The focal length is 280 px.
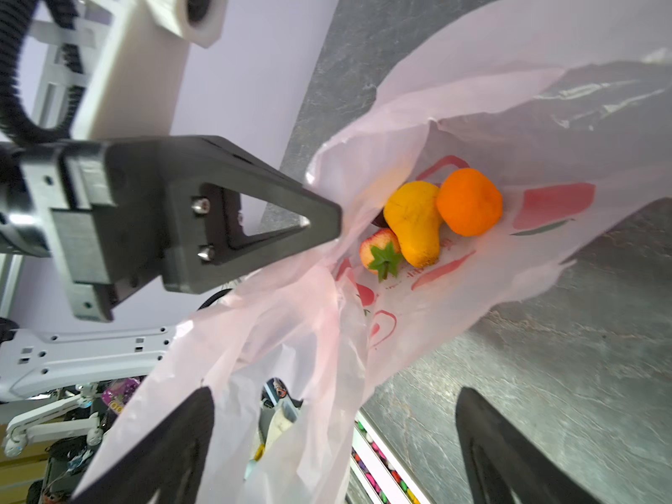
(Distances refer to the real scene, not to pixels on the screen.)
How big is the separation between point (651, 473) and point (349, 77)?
0.540 metres

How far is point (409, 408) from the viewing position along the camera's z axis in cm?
30.3

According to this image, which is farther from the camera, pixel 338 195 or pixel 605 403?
pixel 605 403

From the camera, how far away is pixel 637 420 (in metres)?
0.191

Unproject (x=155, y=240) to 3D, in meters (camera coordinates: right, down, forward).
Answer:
(-0.074, -0.004, 0.115)

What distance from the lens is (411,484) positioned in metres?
0.289

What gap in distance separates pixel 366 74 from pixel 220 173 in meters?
0.427

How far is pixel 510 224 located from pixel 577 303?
7.4 cm

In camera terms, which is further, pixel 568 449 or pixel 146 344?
pixel 146 344

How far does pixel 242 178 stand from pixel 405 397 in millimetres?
284

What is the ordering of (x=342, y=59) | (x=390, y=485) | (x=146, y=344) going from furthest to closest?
(x=342, y=59) > (x=146, y=344) > (x=390, y=485)

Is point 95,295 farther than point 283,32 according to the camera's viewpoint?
No

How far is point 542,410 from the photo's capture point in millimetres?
226

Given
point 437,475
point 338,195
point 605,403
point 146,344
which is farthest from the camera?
point 146,344

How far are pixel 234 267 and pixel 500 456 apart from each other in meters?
0.111

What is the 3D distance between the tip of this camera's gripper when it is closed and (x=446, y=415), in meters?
0.230

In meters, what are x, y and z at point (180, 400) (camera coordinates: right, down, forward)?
(-0.076, 0.067, 0.137)

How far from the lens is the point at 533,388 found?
232 millimetres

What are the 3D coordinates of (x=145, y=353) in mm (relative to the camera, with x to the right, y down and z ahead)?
(-234, 117, 345)

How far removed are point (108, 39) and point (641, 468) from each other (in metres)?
0.352

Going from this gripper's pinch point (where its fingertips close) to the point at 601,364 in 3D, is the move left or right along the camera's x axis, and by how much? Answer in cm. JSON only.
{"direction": "right", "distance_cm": 19.0}

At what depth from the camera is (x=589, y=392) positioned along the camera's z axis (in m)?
0.209

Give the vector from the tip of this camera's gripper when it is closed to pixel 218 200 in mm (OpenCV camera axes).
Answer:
(-51, -70, 28)

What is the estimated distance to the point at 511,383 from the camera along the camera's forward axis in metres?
0.243

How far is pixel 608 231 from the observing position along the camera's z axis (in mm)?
216

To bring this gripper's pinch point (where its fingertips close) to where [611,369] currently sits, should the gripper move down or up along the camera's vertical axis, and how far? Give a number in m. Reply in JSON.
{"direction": "down", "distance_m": 0.028}

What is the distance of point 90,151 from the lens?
0.287 ft
